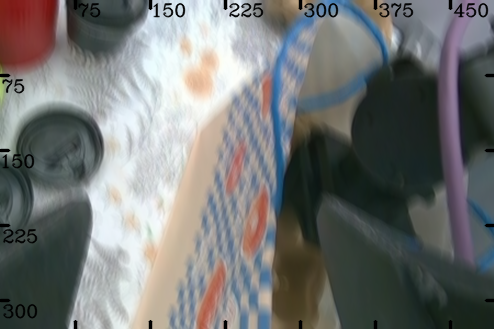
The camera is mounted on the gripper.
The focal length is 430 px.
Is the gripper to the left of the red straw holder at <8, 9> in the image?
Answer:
no
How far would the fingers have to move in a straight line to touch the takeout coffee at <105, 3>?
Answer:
0.351 m
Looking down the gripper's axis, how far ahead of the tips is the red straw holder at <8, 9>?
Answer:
0.271 m
